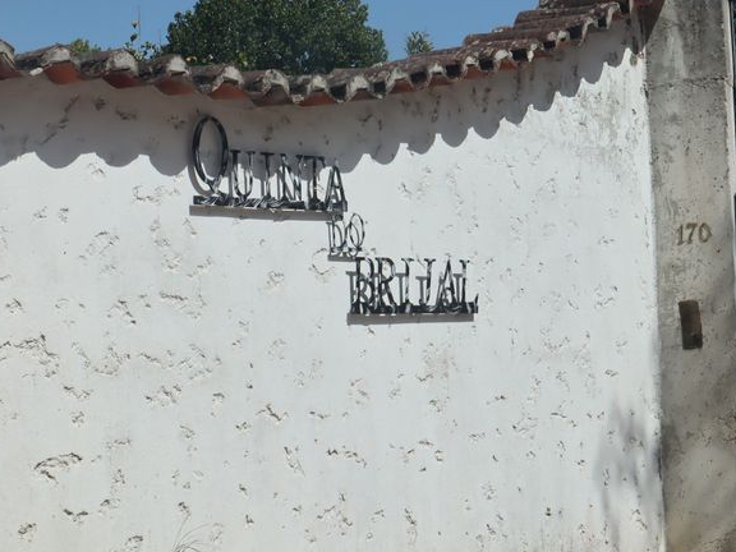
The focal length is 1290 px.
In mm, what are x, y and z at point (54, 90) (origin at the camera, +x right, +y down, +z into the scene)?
(-1200, -711, 4914)

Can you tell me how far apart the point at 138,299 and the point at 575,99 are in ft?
11.6

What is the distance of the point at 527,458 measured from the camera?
279 inches

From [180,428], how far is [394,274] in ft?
4.98

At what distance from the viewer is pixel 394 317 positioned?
632 cm

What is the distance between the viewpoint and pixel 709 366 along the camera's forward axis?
802 cm

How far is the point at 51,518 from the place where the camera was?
15.8 feet

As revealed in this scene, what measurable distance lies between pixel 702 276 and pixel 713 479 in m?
1.26

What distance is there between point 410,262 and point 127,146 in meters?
1.80

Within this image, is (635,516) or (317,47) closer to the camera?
(635,516)

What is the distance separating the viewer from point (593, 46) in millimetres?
7862

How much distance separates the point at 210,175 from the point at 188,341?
2.36 feet

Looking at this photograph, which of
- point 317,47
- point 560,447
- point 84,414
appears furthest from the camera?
point 317,47

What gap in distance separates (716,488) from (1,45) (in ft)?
17.5

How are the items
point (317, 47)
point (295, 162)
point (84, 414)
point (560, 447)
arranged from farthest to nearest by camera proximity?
1. point (317, 47)
2. point (560, 447)
3. point (295, 162)
4. point (84, 414)

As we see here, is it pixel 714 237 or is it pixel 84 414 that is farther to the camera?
pixel 714 237

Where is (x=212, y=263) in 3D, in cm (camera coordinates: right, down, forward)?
(-66, -5, 547)

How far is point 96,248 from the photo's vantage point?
16.4 ft

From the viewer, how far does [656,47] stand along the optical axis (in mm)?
8292

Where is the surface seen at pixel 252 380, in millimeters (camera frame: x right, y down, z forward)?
(-504, 454, 5605)

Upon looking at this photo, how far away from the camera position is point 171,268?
5.30 meters

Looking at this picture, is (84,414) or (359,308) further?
(359,308)

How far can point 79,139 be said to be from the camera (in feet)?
16.4
